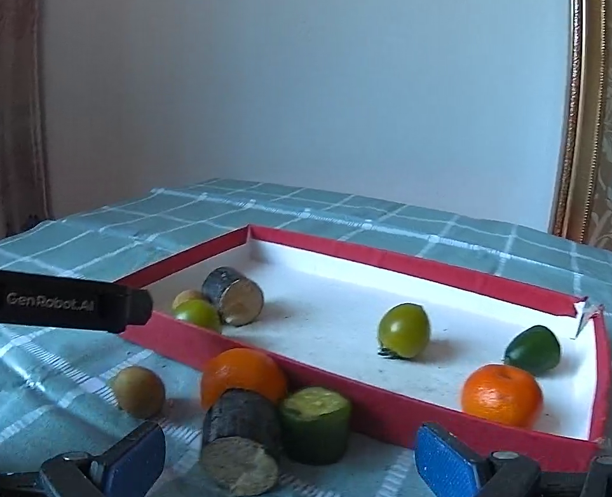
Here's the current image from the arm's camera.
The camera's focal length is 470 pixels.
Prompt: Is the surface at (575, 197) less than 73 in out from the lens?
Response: Yes

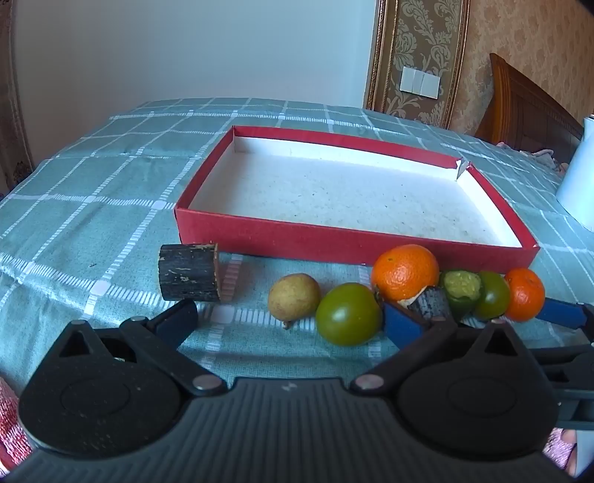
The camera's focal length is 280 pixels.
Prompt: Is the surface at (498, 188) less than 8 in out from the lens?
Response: No

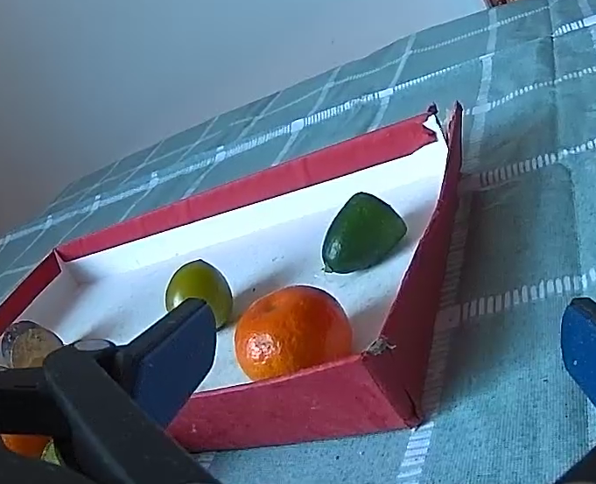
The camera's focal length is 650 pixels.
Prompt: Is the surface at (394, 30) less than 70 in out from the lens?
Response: Yes

